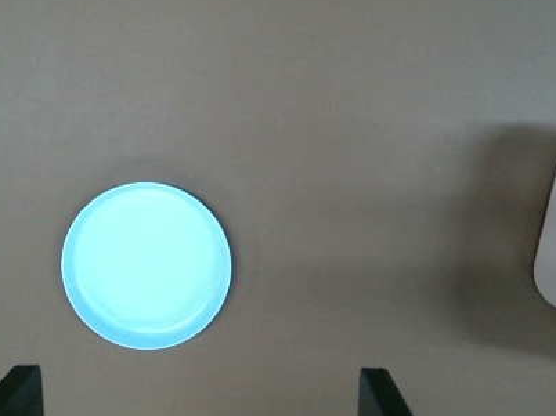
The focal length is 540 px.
Q: Is the blue plate near column 148, row 268 too wide for the robot's fingers, which open to 30 centimeters? Reply YES or NO.
A: NO
Q: Does the blue plate near column 148, row 268 have to move left or right to be centred horizontally in the picture?
A: right
